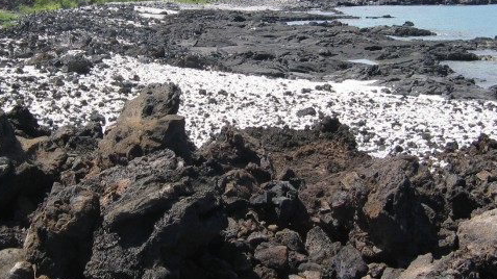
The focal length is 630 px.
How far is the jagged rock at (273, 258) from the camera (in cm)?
571.5
